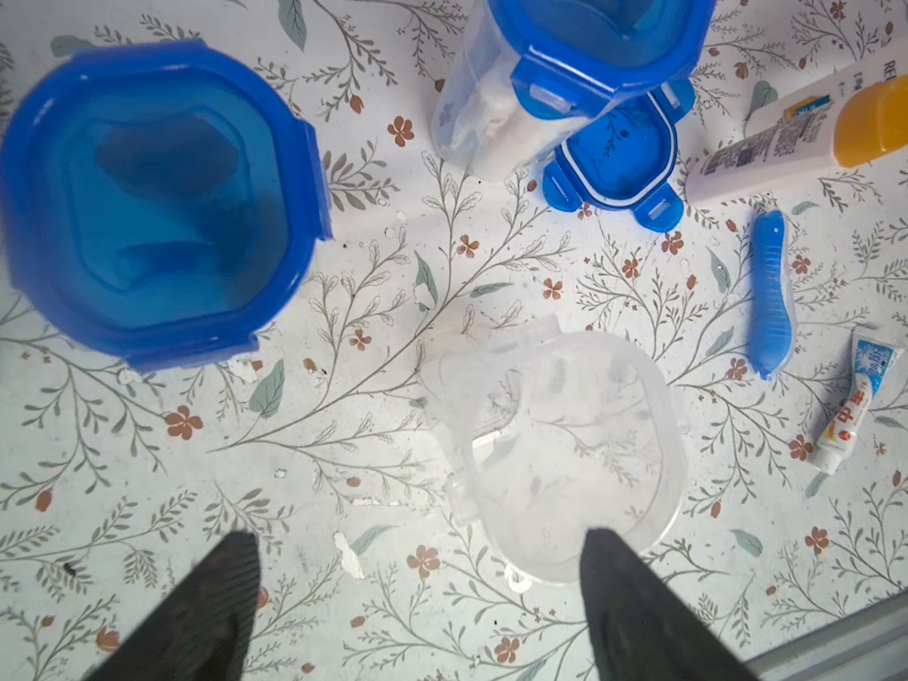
how do i move the hand so it points straight at the bottle near <857, 129>, left/right and up/down
Tell me briefly.
Answer:
Move the gripper 194 millimetres right and 57 millimetres up.
I want to know how far the bottle near <857, 129> is from the camera. Tell me briefly.
Answer:
About 208 millimetres.
How much farther forward along the gripper's axis is the blue toothbrush than the fingertips? Tell me briefly.
Answer:
Roughly 211 millimetres.
What's the horizontal offset of the blue toothbrush from the tool tip in this view? Tell me briefly.
Answer:
228 millimetres right, approximately.
